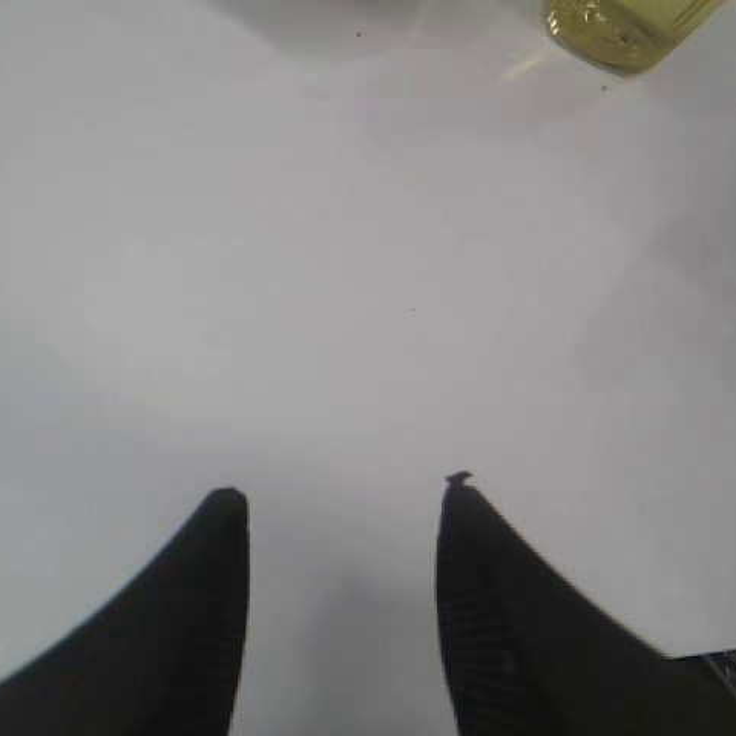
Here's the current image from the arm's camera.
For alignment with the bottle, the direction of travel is right.
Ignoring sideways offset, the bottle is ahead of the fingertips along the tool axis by 26 cm.
